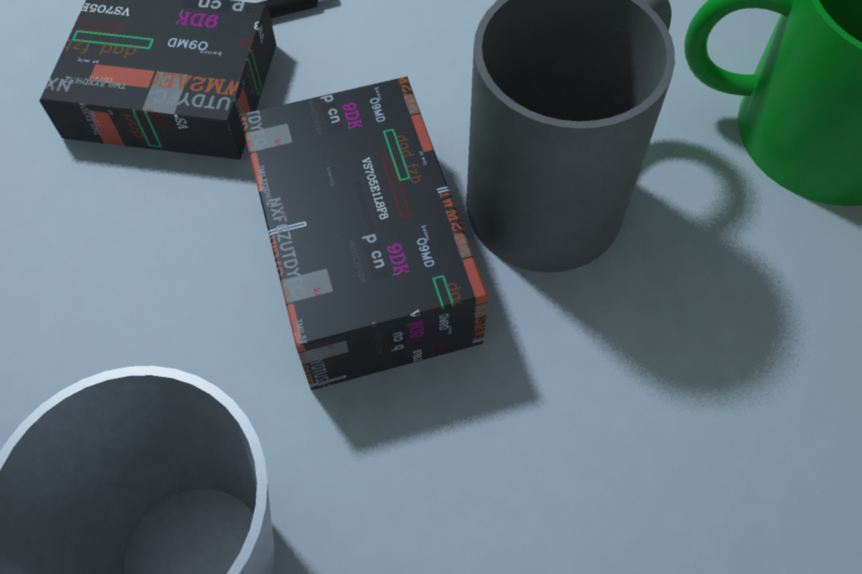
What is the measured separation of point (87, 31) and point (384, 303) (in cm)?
21.4

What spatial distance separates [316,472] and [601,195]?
156 mm

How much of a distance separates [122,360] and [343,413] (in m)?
0.098

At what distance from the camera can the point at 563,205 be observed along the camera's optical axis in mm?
344

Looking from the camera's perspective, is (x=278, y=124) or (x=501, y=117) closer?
(x=501, y=117)

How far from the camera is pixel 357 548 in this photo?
0.335 metres

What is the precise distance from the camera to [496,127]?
323 millimetres

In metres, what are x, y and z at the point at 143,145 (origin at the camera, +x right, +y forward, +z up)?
(-0.138, 0.423, 0.068)

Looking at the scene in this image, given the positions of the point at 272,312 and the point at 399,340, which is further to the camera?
the point at 272,312

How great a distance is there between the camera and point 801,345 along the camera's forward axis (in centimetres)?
37.3

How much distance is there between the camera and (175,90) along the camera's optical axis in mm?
405

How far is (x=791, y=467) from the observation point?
34.8 cm

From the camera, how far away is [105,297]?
388 mm

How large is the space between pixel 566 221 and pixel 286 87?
0.171m

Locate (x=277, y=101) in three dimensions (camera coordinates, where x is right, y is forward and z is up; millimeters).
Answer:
(-76, 439, 92)

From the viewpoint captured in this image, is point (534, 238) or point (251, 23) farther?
point (251, 23)

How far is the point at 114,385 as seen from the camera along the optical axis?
27.6cm
